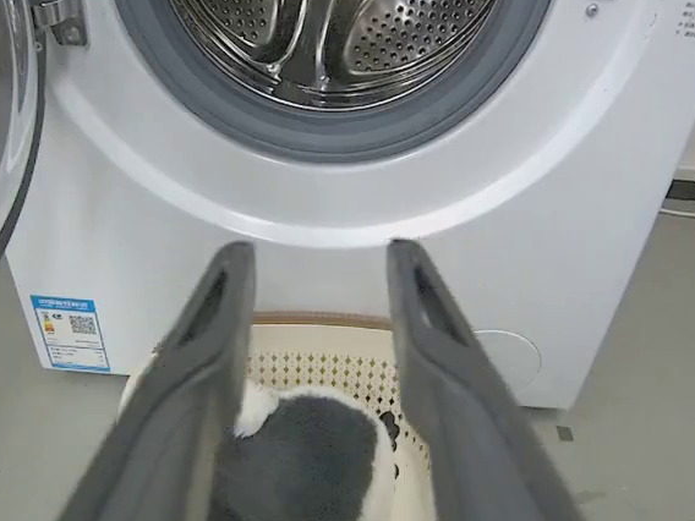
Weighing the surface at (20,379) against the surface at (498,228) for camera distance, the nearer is the surface at (498,228).
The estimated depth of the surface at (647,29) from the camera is 42.8 cm.
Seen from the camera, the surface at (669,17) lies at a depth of 41.9 cm.
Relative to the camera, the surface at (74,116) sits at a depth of 48.7 cm.
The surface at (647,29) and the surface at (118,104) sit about 42.4 cm from each other.
